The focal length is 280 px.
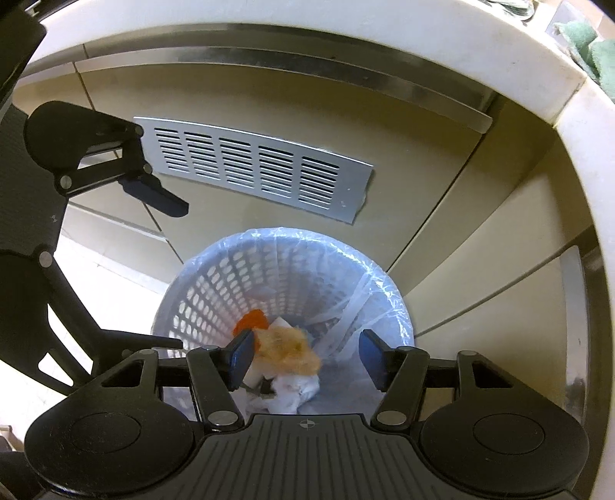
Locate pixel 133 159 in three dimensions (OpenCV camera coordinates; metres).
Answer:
(-0.100, -0.062, 0.141)

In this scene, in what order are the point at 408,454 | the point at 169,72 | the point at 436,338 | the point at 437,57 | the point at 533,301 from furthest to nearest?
the point at 436,338, the point at 169,72, the point at 533,301, the point at 437,57, the point at 408,454

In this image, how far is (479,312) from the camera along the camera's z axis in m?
0.176

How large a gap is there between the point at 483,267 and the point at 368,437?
189 millimetres

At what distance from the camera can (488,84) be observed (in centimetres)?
9.5

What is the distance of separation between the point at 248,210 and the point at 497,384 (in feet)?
0.926

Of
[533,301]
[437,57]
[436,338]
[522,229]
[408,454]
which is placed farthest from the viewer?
[436,338]

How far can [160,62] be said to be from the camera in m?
0.158

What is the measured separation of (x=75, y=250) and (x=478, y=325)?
112.1 cm

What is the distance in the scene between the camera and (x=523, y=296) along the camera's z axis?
5.11 inches

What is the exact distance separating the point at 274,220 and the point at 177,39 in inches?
8.20

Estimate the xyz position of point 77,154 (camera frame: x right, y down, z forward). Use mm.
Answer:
(-113, -55, 104)

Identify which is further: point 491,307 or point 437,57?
point 491,307

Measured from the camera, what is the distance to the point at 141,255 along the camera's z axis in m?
0.627

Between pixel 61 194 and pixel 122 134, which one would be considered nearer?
pixel 61 194

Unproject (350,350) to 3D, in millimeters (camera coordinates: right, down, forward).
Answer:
(58, 106, 339)

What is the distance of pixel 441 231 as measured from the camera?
0.233m

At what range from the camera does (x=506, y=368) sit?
0.124 meters

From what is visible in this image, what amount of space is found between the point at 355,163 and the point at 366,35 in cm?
10.9

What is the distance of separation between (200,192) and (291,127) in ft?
0.511

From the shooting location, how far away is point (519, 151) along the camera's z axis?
13.6 centimetres

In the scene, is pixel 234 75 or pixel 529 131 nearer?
pixel 529 131

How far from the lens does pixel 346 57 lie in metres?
0.131
